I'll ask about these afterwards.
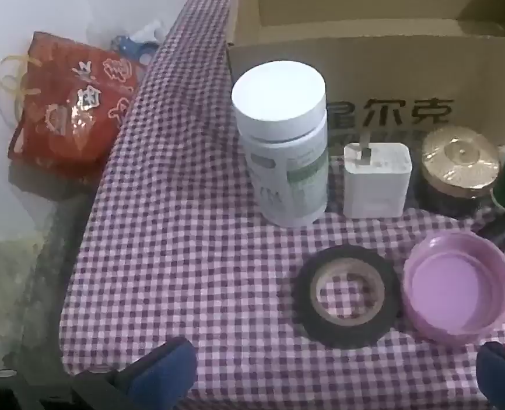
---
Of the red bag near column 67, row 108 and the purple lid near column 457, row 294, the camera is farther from the red bag.
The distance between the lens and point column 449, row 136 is 274 mm.
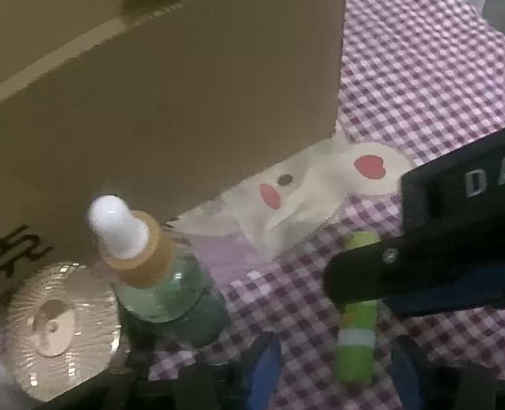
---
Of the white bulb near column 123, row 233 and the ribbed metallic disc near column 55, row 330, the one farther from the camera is the ribbed metallic disc.
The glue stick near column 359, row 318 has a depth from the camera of 164 mm.
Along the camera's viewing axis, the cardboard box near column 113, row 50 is 129 mm out.
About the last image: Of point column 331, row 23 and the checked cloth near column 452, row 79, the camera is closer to point column 331, row 23.
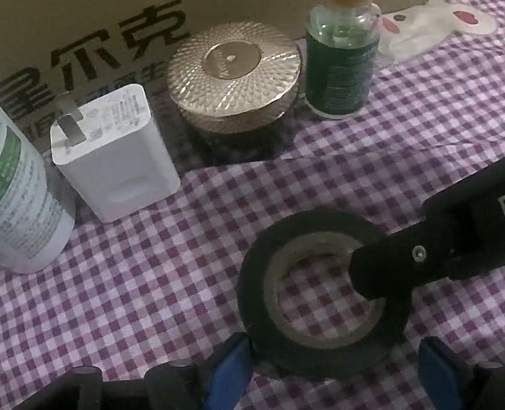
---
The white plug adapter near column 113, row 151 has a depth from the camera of 160 mm.
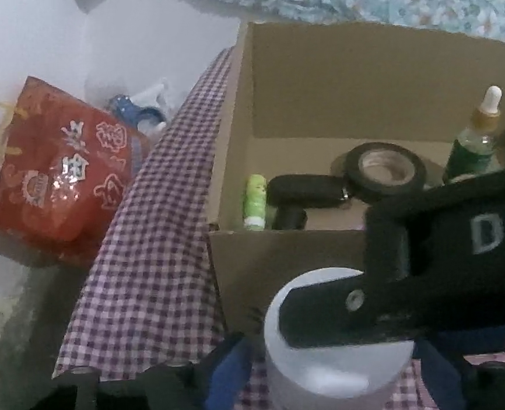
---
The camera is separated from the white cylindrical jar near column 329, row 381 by 115 mm.
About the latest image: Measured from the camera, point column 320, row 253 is 169 mm away.
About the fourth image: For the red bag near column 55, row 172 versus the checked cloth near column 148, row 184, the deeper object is the red bag.
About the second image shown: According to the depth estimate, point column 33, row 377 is 142 mm from the camera.
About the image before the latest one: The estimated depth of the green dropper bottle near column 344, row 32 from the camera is 160 mm.
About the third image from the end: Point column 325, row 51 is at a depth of 174 mm.
